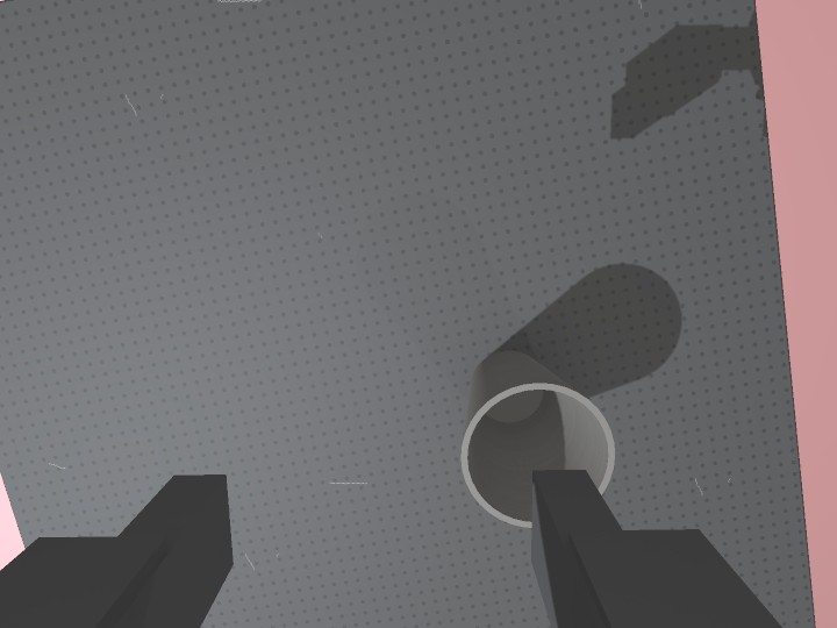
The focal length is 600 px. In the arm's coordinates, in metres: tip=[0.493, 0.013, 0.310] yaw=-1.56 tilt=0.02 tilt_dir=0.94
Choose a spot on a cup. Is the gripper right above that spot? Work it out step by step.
Cup: pixel (528, 434)
Spot straight below the gripper: (416, 314)
Gap right in the image ≈ 0.067 m
Gap up in the image ≈ -0.071 m
Image right, in the arm's axes = (cos(yaw), sin(yaw)) = (cos(-1.56), sin(-1.56)) = (0.011, -1.000)
Image up, in the arm's axes = (-sin(yaw), cos(yaw)) = (1.000, 0.011)
Move = gap right × image right + gap up × image up = 0.067 × (0.011, -1.000) + (-0.071) × (1.000, 0.011) = (-0.070, -0.068) m
New position = tip + move = (0.493, 0.013) + (-0.070, -0.068) = (0.423, -0.055) m
Length of the move = √((-0.070)² + (-0.068)²) = 0.098 m
Lined up (within 0.02 m)? 0.098 ≥ 0.02, so no
